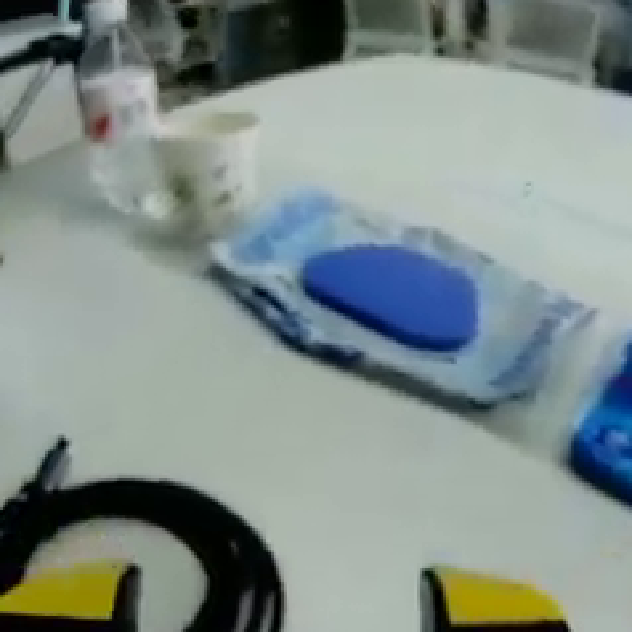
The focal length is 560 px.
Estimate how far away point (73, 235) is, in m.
0.43
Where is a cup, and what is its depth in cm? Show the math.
Pixel: (205, 147)
Opposite edges: (164, 171), (257, 174)
Apparent size = √((257 − 164)² + (174 − 171)²) = 93 px
Real size ≈ 6.2 cm
Distance from the camera = focal length × real size / apparent size = 560 × 6.2 / 93 = 37.3 cm
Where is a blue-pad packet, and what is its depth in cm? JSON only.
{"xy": [529, 319], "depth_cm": 26.6}
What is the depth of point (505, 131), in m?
0.58
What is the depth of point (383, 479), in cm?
21.4
